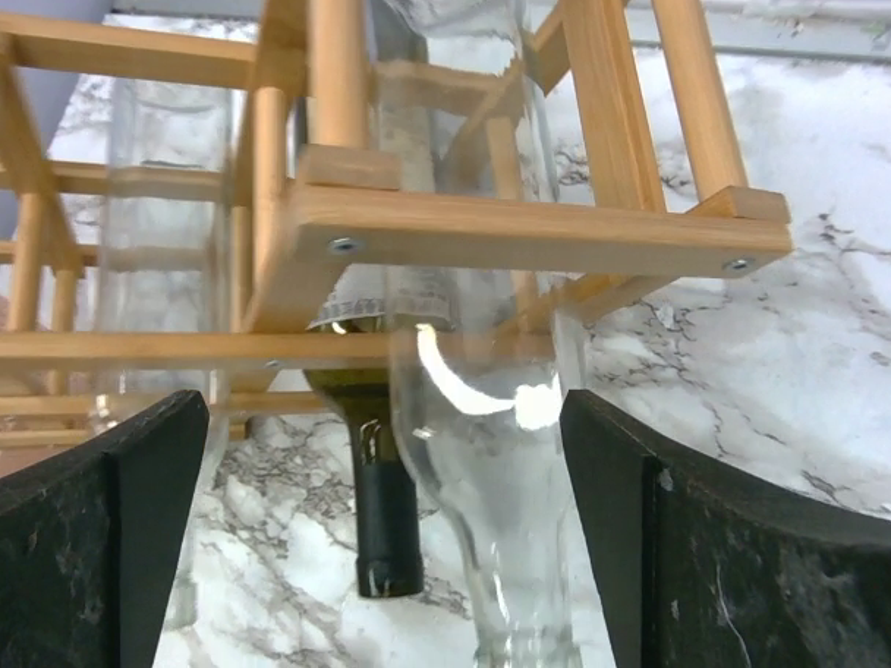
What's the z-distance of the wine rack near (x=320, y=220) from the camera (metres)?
approximately 0.125 m
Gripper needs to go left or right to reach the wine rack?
left
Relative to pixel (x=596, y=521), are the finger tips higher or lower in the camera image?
higher
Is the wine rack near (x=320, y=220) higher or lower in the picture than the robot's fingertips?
higher
